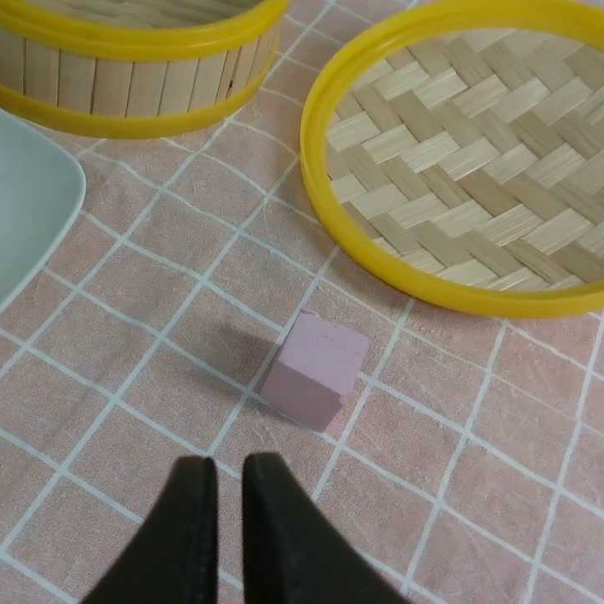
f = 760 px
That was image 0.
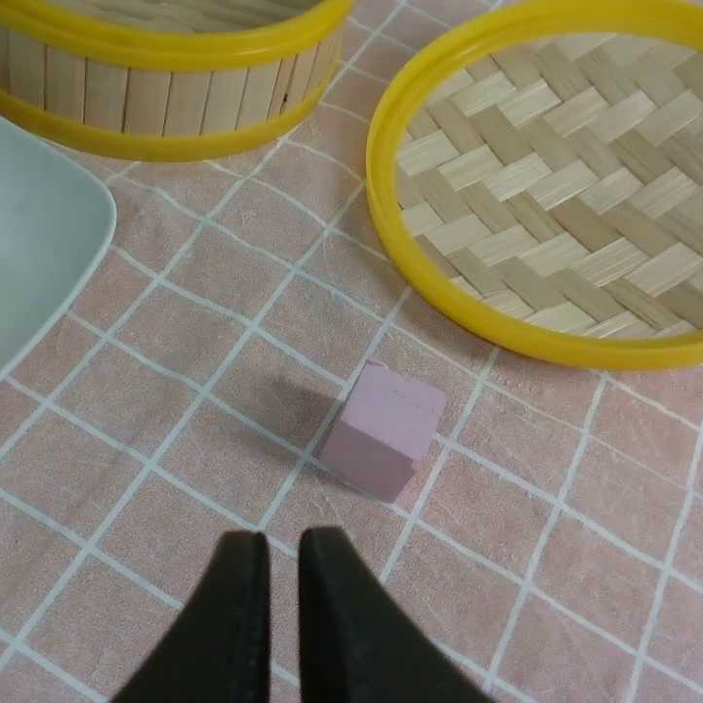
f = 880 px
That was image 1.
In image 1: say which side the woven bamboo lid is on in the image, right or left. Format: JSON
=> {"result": "right"}
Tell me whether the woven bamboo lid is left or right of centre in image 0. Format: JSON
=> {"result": "right"}
